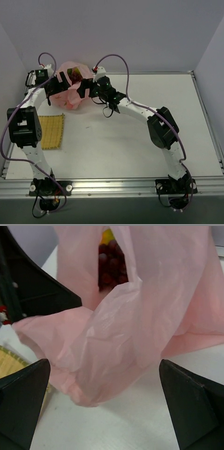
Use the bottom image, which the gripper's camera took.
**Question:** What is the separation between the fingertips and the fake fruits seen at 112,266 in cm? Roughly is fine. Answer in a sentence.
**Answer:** The gap between the jaw tips and the fake fruits seen at 112,266 is about 26 cm.

